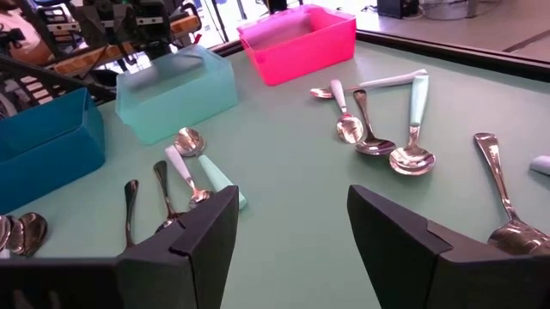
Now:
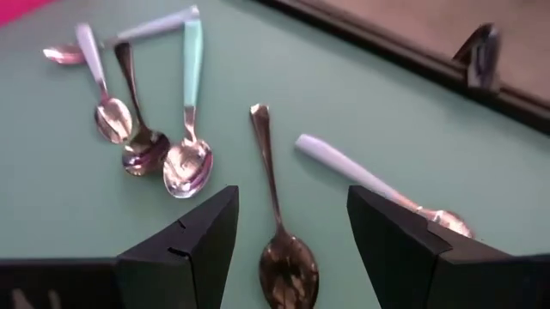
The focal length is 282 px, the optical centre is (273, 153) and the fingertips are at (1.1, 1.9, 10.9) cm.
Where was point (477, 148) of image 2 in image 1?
out of view
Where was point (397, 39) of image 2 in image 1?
out of view
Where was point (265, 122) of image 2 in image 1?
[492, 144]
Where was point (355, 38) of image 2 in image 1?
out of view
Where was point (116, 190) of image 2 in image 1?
[345, 169]
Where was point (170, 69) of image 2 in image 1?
[398, 104]
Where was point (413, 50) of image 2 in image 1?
out of view
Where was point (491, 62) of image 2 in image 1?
out of view
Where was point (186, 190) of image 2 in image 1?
[411, 170]
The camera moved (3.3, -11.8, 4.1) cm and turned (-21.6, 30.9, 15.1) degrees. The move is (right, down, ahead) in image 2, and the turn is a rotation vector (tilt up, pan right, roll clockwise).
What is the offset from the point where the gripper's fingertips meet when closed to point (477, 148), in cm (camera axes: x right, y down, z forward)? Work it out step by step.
In image 1: out of view, so can't triangulate
Depth by eye ~ 23.1 cm
Right of the camera ~ 17.0 cm
Down from the camera ~ -0.4 cm
Offset = (right, down, depth) - fingertips = (17.0, -0.4, 23.1) - (1.1, 1.9, 10.9) = (15.9, -2.3, 12.2) cm
Is that point where the fingertips would close? no
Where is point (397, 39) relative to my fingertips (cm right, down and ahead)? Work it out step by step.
In image 1: out of view, so can't triangulate
Depth by eye ~ 27.3 cm
Right of the camera ~ 12.2 cm
Down from the camera ~ -11.2 cm
Offset = (right, down, depth) - fingertips = (12.2, -11.2, 27.3) - (1.1, 1.9, 10.9) = (11.1, -13.1, 16.4) cm
Is that point where the fingertips would close? no
